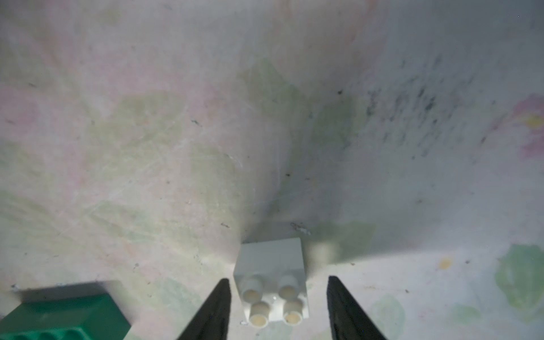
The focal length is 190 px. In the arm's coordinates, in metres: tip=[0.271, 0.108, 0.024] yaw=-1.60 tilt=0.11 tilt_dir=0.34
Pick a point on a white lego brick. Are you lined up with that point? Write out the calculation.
White lego brick: pixel (269, 268)
Spot straight below the gripper: (274, 282)
Gap right in the picture ≈ -0.002 m
Gap up in the picture ≈ 0.013 m
Picture right, in the arm's axes = (cos(yaw), sin(yaw)) = (cos(-1.60), sin(-1.60)) = (-0.029, -1.000)
Picture up, in the arm's axes = (-sin(yaw), cos(yaw)) = (1.000, -0.029)
Move = gap right · picture right + gap up · picture up = -0.002 · (-0.029, -1.000) + 0.013 · (1.000, -0.029) = (0.013, 0.002) m
Target = tip + move = (0.271, 0.108) + (0.013, 0.002) = (0.284, 0.110) m
Length of the move = √(0.013² + 0.002²) = 0.013 m
Lined up (within 0.02 m)? 0.013 < 0.02, so yes
